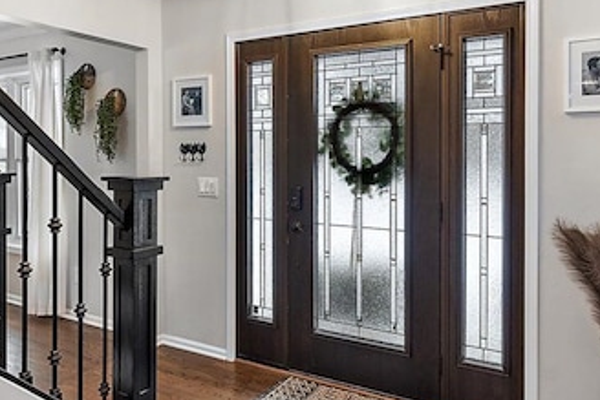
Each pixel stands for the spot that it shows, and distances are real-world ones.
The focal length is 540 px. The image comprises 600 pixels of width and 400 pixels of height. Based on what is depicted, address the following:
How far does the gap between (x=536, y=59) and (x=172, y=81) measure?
2.36 m

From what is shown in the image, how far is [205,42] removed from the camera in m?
3.57

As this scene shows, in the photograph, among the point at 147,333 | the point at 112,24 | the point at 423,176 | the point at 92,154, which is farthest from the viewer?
the point at 92,154

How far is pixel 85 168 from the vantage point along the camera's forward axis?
4427 mm

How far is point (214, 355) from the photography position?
3.69m

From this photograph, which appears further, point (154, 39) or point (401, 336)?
point (154, 39)

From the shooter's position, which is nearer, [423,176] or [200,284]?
[423,176]

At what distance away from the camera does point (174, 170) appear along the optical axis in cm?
377

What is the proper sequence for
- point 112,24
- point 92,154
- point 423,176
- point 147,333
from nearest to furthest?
point 147,333
point 423,176
point 112,24
point 92,154

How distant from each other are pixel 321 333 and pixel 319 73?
1553 millimetres

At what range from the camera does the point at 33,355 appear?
374 cm

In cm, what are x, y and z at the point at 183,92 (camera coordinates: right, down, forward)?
(-80, -75, 367)

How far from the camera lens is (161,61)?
3.78 metres

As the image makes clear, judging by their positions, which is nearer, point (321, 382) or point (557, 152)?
point (557, 152)

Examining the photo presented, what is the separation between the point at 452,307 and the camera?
9.30 ft

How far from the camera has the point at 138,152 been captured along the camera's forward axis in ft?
12.8

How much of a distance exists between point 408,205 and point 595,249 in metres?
0.95

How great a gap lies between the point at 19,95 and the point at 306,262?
339 cm

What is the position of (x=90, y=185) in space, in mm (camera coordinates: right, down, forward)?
(-753, -57, 1939)

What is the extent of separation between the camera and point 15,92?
4.96 m

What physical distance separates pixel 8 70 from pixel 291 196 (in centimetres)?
327

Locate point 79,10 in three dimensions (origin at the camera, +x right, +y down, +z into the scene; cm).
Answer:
(-135, -117, 322)

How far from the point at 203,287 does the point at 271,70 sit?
60.4 inches
